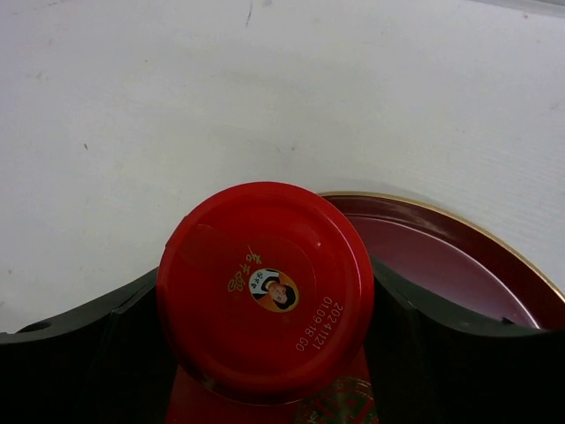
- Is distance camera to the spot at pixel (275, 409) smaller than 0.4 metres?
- yes
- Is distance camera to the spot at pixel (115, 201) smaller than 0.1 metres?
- no
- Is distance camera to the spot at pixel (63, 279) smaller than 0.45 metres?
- yes
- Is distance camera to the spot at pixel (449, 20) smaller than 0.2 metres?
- no
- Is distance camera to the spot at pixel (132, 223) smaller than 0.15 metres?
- no
